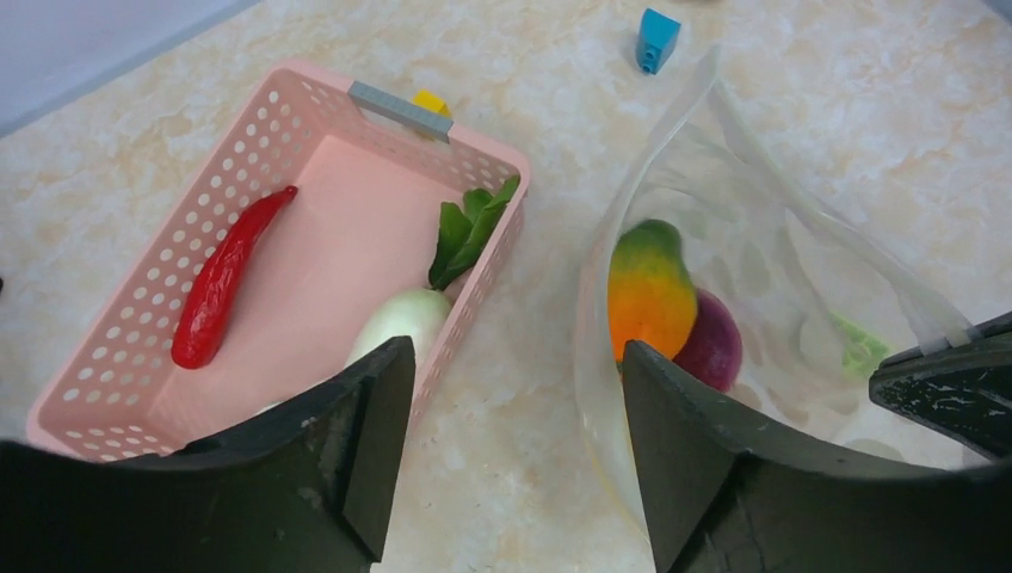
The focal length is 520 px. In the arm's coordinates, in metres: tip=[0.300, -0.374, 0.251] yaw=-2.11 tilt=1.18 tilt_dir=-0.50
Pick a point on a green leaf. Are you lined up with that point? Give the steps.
Green leaf: pixel (455, 226)
Where the gripper would land, going straight down: (538, 411)
Gap right in the picture ≈ -0.060 m
Gap up in the picture ≈ 0.131 m
Picture right, in the arm's axes = (cos(yaw), sin(yaw)) = (cos(-2.11), sin(-2.11)) = (-0.513, -0.858)
Picture up, in the arm's axes = (-sin(yaw), cos(yaw)) = (0.858, -0.513)
Move = gap right × picture right + gap up × picture up = -0.060 × (-0.513, -0.858) + 0.131 × (0.858, -0.513) = (0.143, -0.016) m
New position = tip + move = (0.300, -0.374) + (0.143, -0.016) = (0.443, -0.390) m
Distance to move = √(0.143² + (-0.016)²) = 0.144 m
Lined up (within 0.02 m)? 0.144 ≥ 0.02, so no
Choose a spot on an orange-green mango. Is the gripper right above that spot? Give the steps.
Orange-green mango: pixel (652, 293)
Where the gripper would land, going straight down: (538, 411)
Gap right in the picture ≈ 0.062 m
Gap up in the picture ≈ 0.051 m
Picture right, in the arm's axes = (cos(yaw), sin(yaw)) = (cos(-2.11), sin(-2.11)) = (-0.513, -0.858)
Picture up, in the arm's axes = (-sin(yaw), cos(yaw)) = (0.858, -0.513)
Move = gap right × picture right + gap up × picture up = 0.062 × (-0.513, -0.858) + 0.051 × (0.858, -0.513) = (0.012, -0.079) m
New position = tip + move = (0.300, -0.374) + (0.012, -0.079) = (0.312, -0.453) m
Distance to move = √(0.012² + (-0.079)²) = 0.080 m
Lined up (within 0.02 m)? 0.080 ≥ 0.02, so no
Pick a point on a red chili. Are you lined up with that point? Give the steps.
Red chili: pixel (198, 337)
Where the gripper would land, going straight down: (538, 411)
Gap right in the picture ≈ -0.246 m
Gap up in the picture ≈ 0.050 m
Picture right, in the arm's axes = (cos(yaw), sin(yaw)) = (cos(-2.11), sin(-2.11)) = (-0.513, -0.858)
Picture up, in the arm's axes = (-sin(yaw), cos(yaw)) = (0.858, -0.513)
Move = gap right × picture right + gap up × picture up = -0.246 × (-0.513, -0.858) + 0.050 × (0.858, -0.513) = (0.169, 0.185) m
New position = tip + move = (0.300, -0.374) + (0.169, 0.185) = (0.469, -0.189) m
Distance to move = √(0.169² + 0.185²) = 0.251 m
Lined up (within 0.02 m)? 0.251 ≥ 0.02, so no
